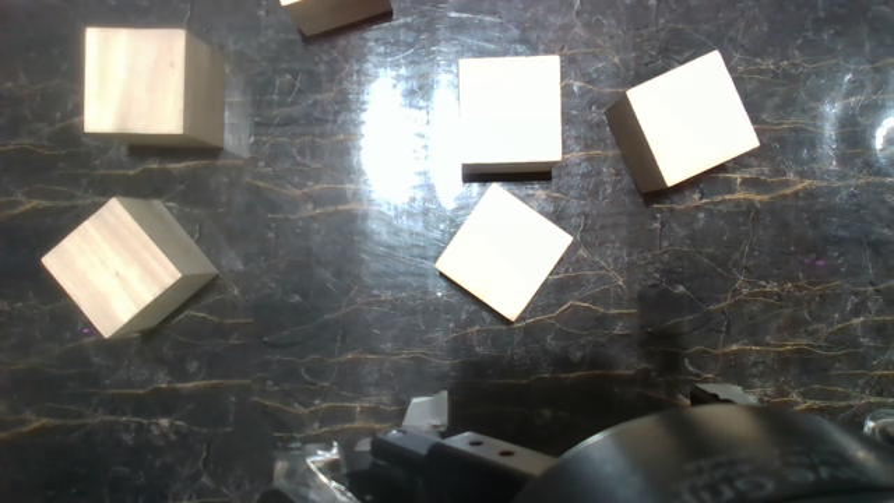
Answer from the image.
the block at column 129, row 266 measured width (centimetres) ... 7.5
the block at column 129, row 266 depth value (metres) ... 0.368
